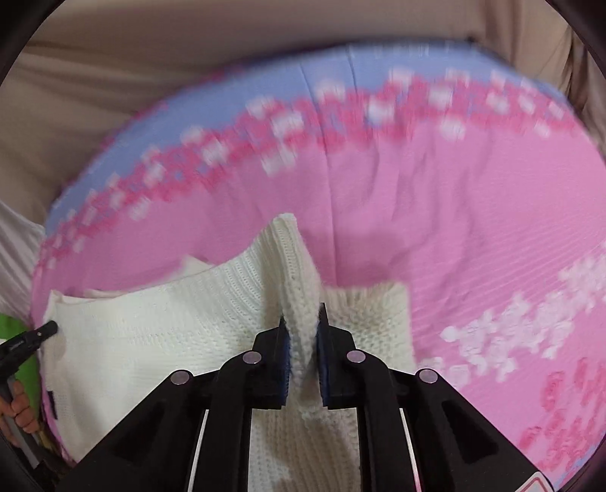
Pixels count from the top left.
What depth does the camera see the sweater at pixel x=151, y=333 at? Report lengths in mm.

Around 156mm.

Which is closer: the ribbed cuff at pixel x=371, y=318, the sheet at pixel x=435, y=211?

The ribbed cuff.

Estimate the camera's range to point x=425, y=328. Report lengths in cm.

Depth: 13.7cm.

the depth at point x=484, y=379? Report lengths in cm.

11.2cm.

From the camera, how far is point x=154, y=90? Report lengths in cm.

Around 35.2cm.

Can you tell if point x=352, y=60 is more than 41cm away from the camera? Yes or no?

no

